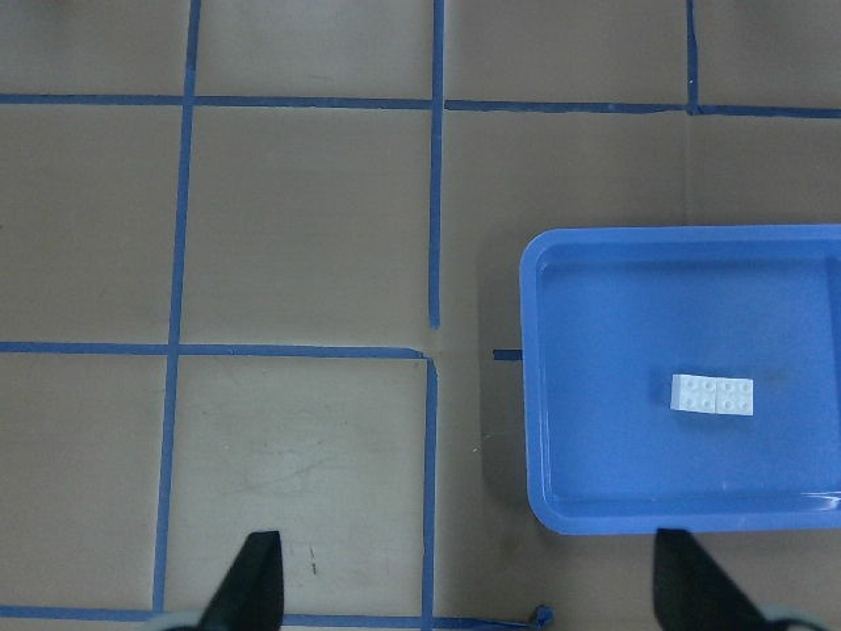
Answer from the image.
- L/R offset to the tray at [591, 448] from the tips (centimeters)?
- right 14.0cm
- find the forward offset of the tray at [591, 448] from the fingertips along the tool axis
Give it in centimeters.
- 38.3cm
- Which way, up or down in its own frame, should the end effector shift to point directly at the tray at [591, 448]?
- down
